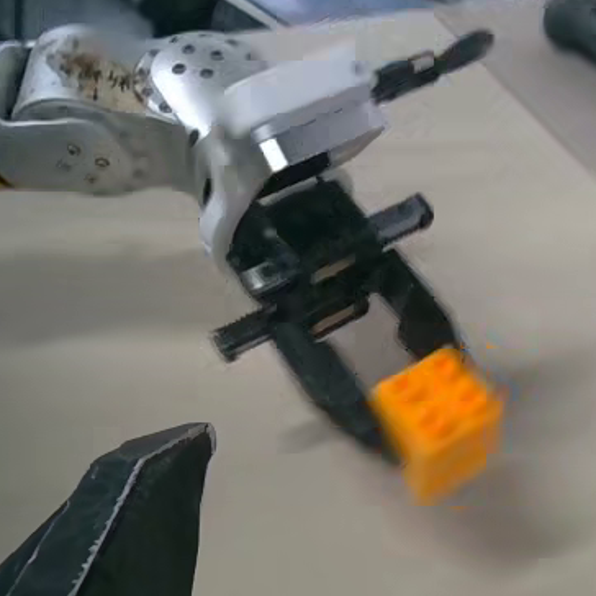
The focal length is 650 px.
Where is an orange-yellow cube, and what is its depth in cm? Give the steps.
Location: (437, 411)
Edge pixels: (396, 448), (493, 394)
Size in pixels = sqrt((493 - 396)^2 + (448 - 394)^2) = 111 px
Actual size: about 3.8 cm
Distance from the camera = focal length * actual size / size in pixels = 650 * 3.8 / 111 = 22.3 cm
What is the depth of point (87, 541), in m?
0.064
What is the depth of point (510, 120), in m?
0.475
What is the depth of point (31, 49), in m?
0.279
